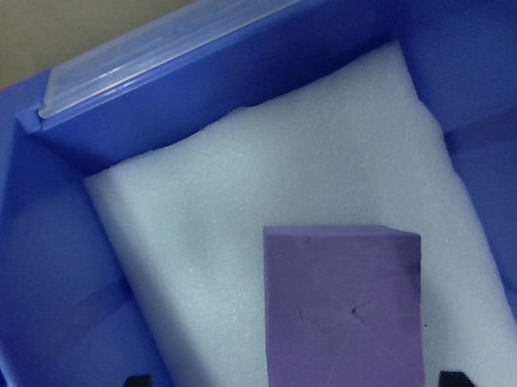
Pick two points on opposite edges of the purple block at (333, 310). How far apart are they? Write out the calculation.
Real size ≈ 5.6 cm
Edges: (266, 312), (419, 309)
Size in pixels = √((419 − 266)² + (312 − 309)²) = 153 px
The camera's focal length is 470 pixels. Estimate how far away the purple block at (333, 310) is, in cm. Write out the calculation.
Depth = focal length × real size ÷ size in pixels = 470 × 5.6 ÷ 153 = 17.2 cm
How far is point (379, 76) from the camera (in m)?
0.226
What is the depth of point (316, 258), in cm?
16.8
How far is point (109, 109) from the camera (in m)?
0.197
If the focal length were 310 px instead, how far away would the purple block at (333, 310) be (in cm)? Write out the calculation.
Depth = focal length × real size ÷ size in pixels = 310 × 5.6 ÷ 153 = 11.3 cm
